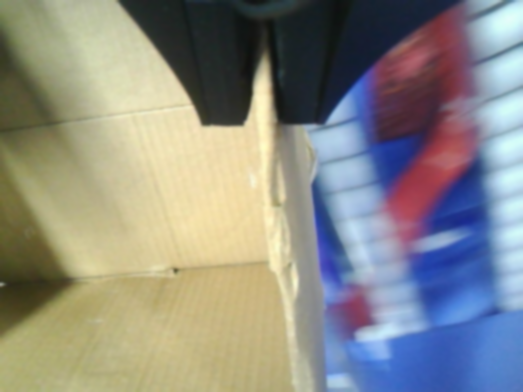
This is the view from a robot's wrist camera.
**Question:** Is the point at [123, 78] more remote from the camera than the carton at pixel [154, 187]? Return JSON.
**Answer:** {"answer": false}

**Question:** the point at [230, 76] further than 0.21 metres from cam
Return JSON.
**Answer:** {"answer": false}

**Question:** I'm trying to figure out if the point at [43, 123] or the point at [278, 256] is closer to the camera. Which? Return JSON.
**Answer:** {"answer": "point at [278, 256]"}

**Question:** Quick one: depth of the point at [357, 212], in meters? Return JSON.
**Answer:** {"answer_m": 0.388}

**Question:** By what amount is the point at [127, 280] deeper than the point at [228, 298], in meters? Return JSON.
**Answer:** {"answer_m": 0.049}

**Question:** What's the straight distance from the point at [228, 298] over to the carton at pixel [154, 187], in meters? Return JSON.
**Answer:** {"answer_m": 0.109}

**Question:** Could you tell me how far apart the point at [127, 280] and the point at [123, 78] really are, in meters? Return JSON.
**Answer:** {"answer_m": 0.178}

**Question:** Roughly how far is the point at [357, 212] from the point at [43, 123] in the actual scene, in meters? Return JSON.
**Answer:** {"answer_m": 0.278}

